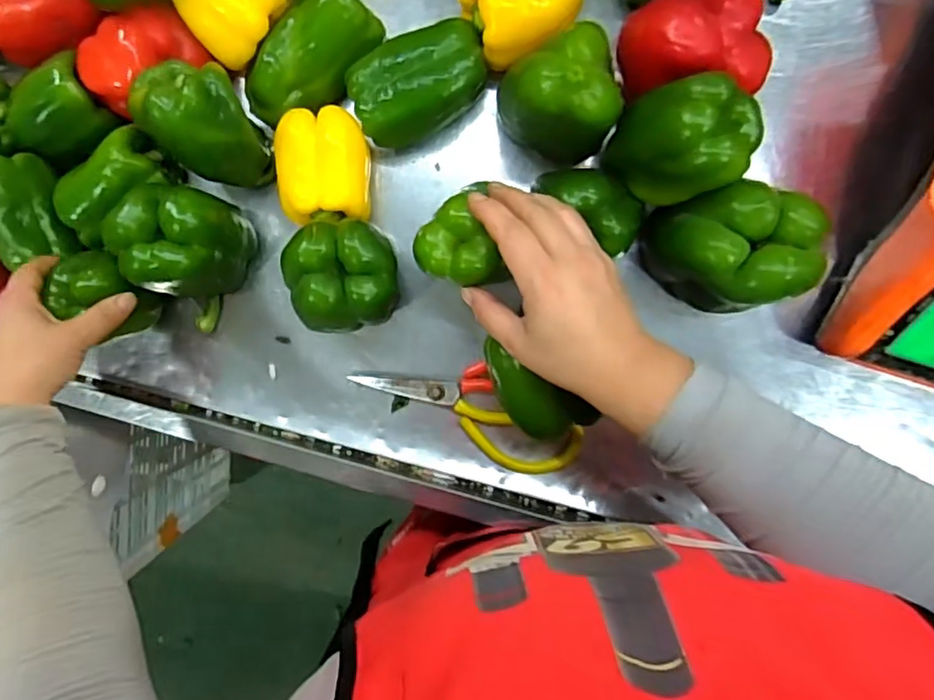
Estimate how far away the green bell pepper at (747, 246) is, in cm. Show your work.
Edge pixels: (645, 269), (829, 220)
Physical size ~ 13.4 cm
Apparent size = sqrt((829 - 645)**2 + (269 - 220)**2) = 190 px
Focal length ~ 620 px
Distance from the camera = focal length * physical size / apparent size = 620 * 13.4 / 190 = 43.7 cm
